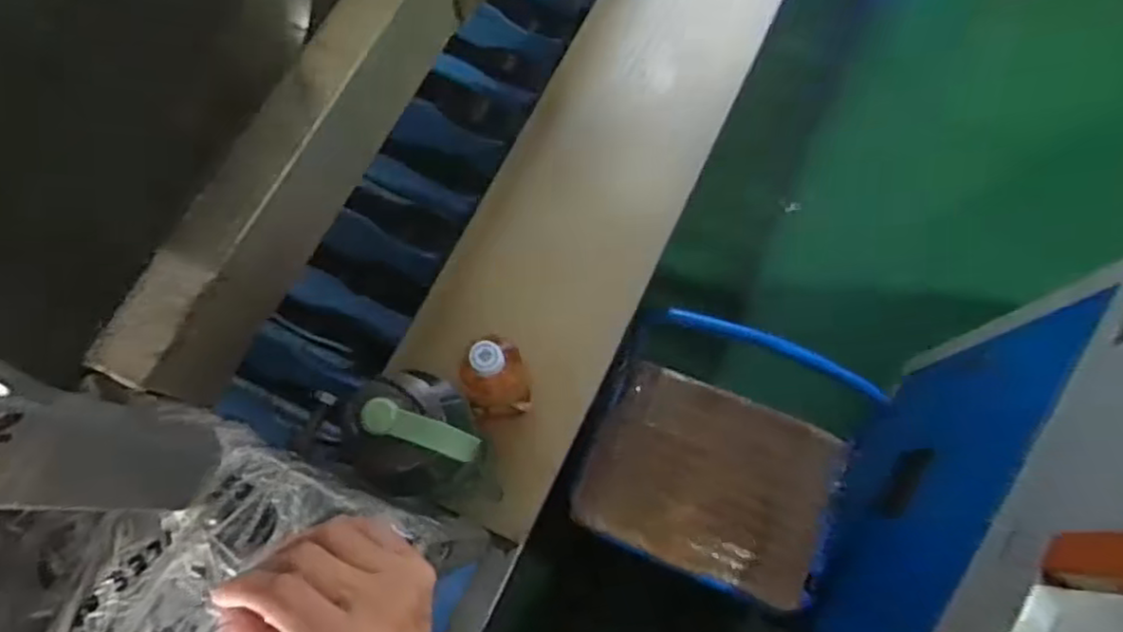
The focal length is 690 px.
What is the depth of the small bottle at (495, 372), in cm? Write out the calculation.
Edge pixels: (493, 335), (493, 419)
Real size ≈ 8.4 cm
Size in pixels = 419 − 335 = 84 px
Distance from the camera = focal length × real size / size in pixels = 690 × 8.4 / 84 = 69.0 cm
